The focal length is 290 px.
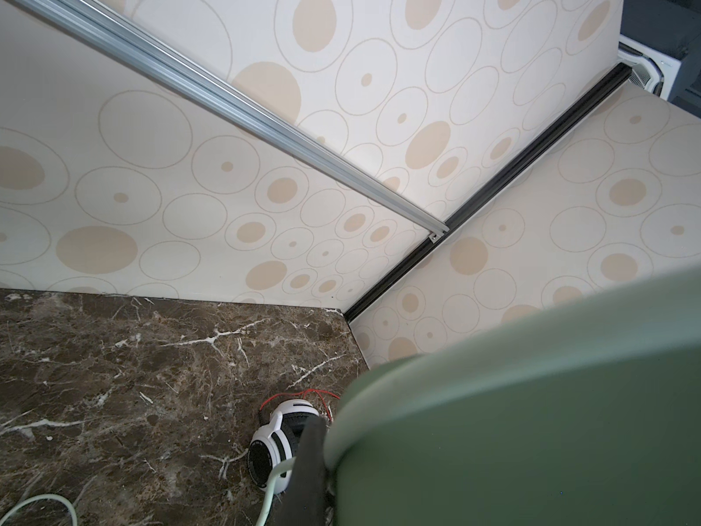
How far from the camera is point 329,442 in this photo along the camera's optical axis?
0.075 metres

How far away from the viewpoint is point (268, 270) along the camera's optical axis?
2.332 ft

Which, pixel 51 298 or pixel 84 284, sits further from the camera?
pixel 84 284

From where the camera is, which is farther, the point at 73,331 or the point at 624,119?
the point at 624,119

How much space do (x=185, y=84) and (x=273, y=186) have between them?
21.9 cm

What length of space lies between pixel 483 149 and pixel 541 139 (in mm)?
188

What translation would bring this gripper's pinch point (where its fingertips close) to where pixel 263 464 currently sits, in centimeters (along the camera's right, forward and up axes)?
(-13.9, 38.6, -26.2)

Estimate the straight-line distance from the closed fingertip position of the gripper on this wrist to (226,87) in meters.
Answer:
0.388

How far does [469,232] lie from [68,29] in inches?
34.78

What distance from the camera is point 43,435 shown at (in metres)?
0.358

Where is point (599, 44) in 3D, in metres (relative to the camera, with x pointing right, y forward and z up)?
(0.507, 0.636, 0.418)

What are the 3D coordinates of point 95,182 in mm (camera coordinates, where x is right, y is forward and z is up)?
(-351, 384, 103)

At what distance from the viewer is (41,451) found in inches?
13.72

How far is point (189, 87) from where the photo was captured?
0.322 meters

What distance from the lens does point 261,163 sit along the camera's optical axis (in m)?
0.481

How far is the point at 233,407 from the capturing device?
0.558 m

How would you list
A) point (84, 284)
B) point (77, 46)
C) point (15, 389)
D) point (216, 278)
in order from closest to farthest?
point (77, 46)
point (15, 389)
point (84, 284)
point (216, 278)

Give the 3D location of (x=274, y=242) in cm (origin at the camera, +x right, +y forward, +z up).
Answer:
(-17.1, 64.3, 4.3)

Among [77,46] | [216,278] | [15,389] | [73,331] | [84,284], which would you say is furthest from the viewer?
[216,278]

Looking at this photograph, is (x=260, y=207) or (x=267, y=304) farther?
(x=267, y=304)

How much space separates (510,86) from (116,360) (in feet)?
2.834

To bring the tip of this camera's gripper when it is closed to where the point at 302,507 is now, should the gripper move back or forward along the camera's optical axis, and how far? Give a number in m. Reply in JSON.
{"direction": "back", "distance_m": 0.036}

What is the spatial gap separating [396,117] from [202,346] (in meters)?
0.562

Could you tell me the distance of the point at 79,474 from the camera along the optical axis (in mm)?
361

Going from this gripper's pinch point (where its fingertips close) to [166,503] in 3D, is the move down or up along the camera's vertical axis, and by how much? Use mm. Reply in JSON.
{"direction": "down", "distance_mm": 271}

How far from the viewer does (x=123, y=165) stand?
1.260ft

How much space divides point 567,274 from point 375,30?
0.667 meters
